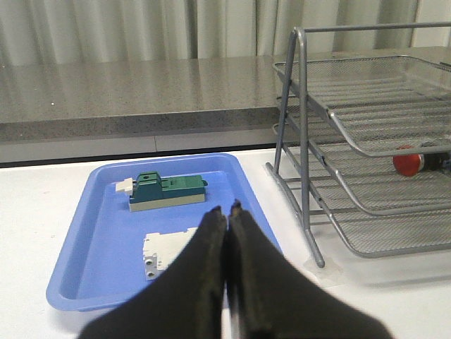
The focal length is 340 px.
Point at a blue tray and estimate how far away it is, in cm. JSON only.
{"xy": [97, 275], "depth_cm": 42.1}
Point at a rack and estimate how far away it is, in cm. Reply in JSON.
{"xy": [363, 107], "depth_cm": 47.9}
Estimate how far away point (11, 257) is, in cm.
46.2
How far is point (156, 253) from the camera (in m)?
0.40
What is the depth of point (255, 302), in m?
0.07
